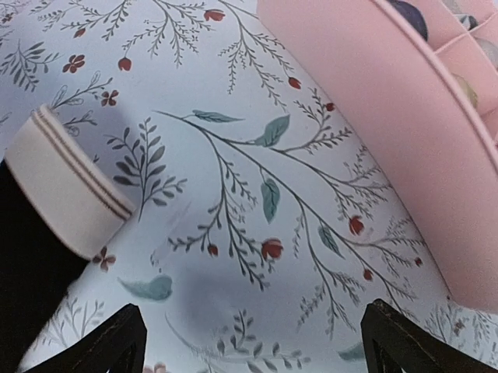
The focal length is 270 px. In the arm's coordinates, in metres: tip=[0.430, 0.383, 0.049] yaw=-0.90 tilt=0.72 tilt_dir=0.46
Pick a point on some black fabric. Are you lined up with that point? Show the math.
Black fabric: pixel (39, 268)
Where the gripper would land, going straight down: (241, 304)
Offset right in the image ~ -0.110 m
Offset up in the image ~ 0.012 m
Image right, in the arm's axes = (cos(yaw), sin(yaw)) = (cos(-0.90), sin(-0.90)) = (0.622, -0.783)
Image up, in the arm's axes = (-sin(yaw), cos(yaw)) = (0.783, 0.622)
Move = offset right * image right + offset up * image up = -0.110 * (0.622, -0.783) + 0.012 * (0.783, 0.622) = (-0.059, 0.094) m
New position = tip + move = (0.430, 0.383) + (-0.059, 0.094) = (0.371, 0.477) m
Length of the move = sqrt((-0.059)**2 + 0.094**2) = 0.111 m
Lined up (within 0.02 m)? 0.111 >= 0.02, so no
